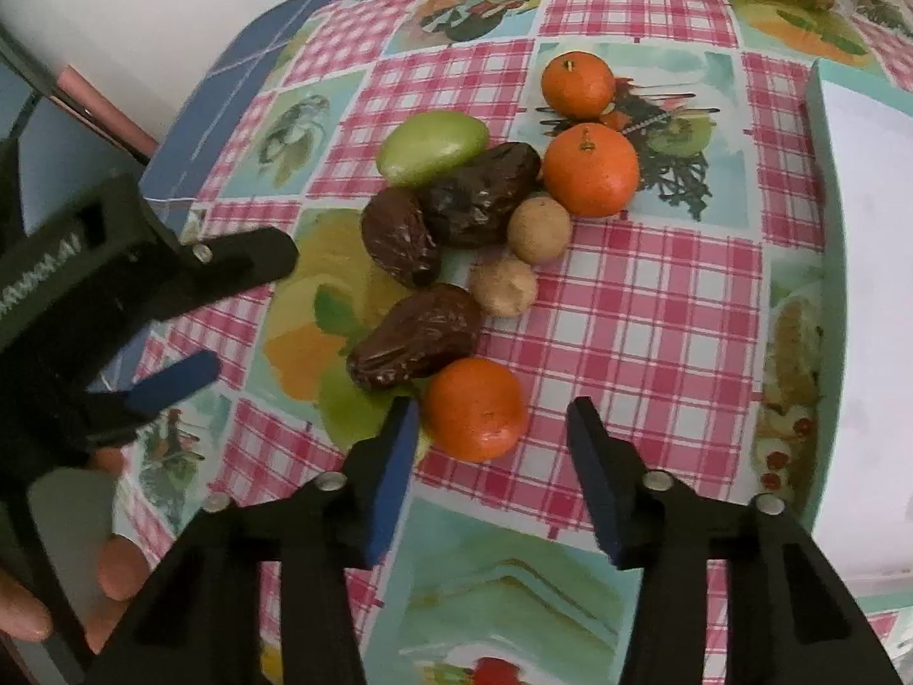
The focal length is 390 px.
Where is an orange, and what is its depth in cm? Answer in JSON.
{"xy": [475, 407], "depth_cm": 12.1}
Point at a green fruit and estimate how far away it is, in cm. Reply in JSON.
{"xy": [428, 144], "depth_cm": 16.0}
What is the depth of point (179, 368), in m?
0.148
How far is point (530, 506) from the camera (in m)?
0.132
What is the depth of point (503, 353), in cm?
15.4
